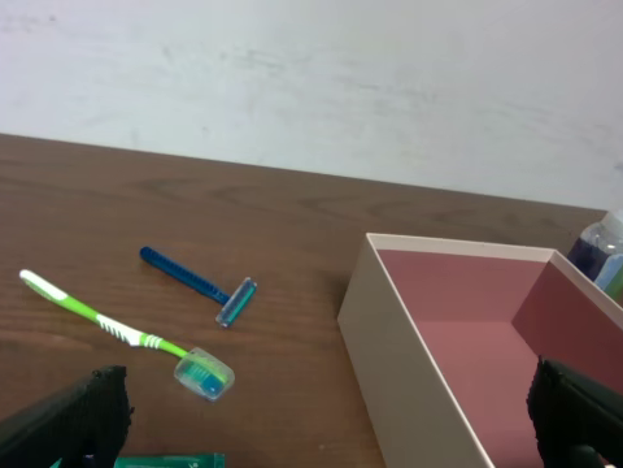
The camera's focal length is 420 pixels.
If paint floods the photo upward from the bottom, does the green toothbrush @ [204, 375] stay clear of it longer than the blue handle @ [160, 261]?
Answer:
No
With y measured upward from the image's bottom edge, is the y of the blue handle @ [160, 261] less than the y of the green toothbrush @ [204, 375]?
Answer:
No
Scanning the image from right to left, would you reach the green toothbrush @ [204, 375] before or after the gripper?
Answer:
After
